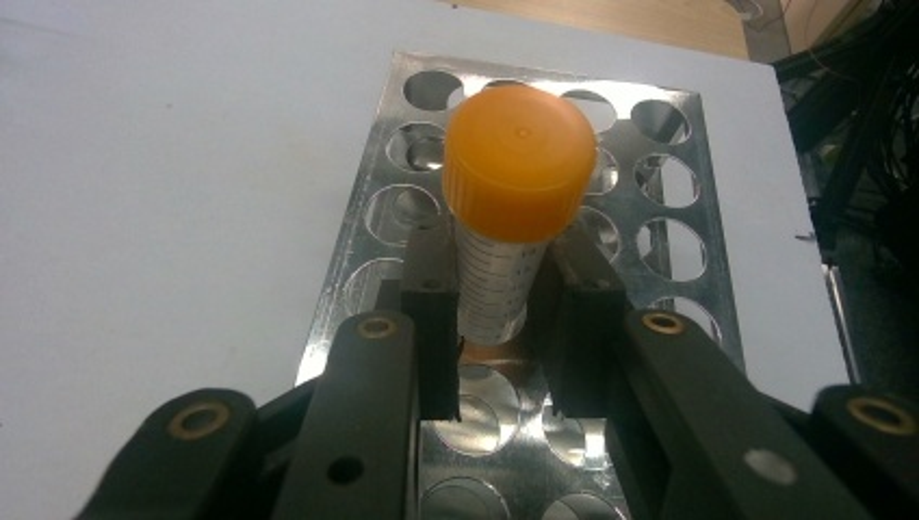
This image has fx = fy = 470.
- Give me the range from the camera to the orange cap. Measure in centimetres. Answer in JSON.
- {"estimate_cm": 6.1}
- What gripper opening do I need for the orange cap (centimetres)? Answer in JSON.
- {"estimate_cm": 1.9}
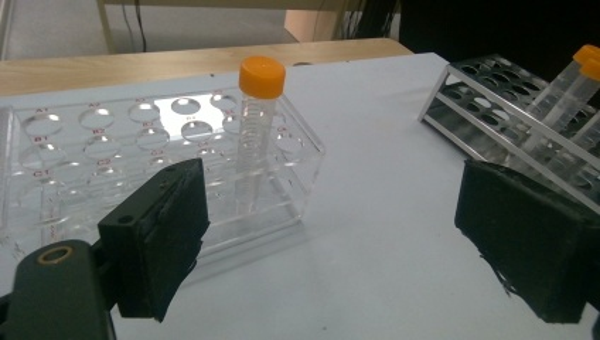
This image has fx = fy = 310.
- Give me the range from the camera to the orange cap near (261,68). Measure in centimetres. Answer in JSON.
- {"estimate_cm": 13.6}
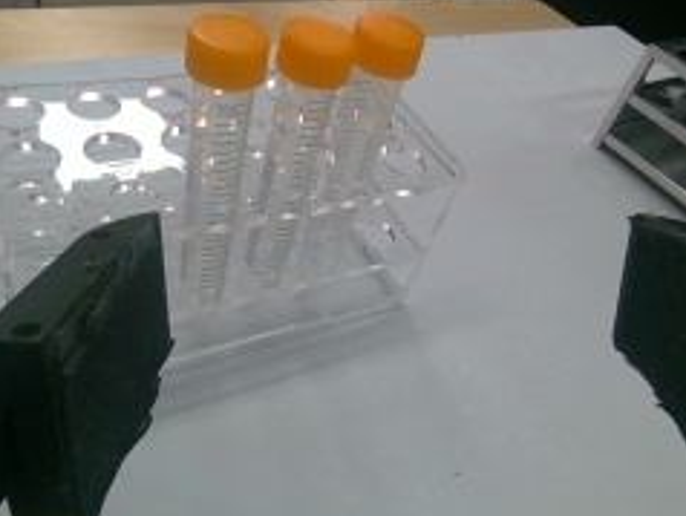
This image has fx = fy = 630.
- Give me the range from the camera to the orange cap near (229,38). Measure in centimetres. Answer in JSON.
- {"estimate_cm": 15.3}
